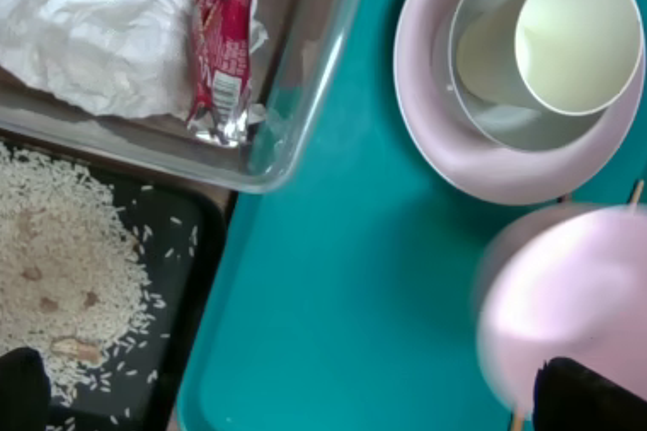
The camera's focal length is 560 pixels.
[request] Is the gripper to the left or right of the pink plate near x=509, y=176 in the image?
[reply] left
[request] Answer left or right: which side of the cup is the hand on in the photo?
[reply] left
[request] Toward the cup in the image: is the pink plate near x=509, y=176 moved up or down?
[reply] up
